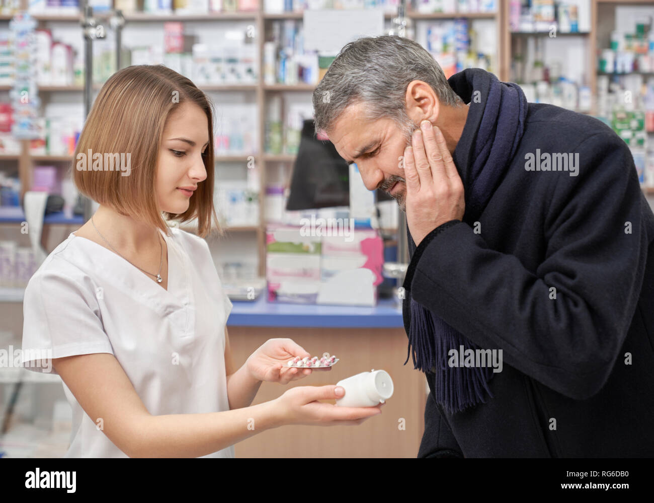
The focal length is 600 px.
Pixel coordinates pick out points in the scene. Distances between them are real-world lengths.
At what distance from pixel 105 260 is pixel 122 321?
5.1 inches

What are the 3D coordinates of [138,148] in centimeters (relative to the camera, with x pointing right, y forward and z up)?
(-38, 120, 21)

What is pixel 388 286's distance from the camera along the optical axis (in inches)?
95.0

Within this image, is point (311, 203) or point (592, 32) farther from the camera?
point (592, 32)

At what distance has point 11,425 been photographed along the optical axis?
3129mm

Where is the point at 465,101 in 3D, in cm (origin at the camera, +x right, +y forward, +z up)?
(30, 130, 33)

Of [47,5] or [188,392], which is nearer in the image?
[188,392]

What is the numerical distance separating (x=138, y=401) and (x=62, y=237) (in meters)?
2.36

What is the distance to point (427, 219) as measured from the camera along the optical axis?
1.03 m

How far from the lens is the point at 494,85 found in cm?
114

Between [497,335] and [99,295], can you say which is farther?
[99,295]

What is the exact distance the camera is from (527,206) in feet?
3.46

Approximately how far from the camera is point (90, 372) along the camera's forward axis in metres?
1.11

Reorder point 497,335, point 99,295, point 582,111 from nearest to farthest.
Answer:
point 497,335
point 99,295
point 582,111

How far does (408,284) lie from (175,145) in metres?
0.57

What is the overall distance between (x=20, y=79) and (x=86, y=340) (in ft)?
12.6

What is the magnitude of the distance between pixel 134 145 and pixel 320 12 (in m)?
1.50

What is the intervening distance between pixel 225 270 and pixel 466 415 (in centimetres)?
305

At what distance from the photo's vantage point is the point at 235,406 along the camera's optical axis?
1.43 metres

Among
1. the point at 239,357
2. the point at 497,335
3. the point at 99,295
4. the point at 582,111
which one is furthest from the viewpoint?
the point at 582,111

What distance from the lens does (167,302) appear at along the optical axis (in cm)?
128

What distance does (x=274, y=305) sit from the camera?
2307 millimetres

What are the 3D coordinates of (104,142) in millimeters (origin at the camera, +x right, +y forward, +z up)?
(-449, 1205, 221)
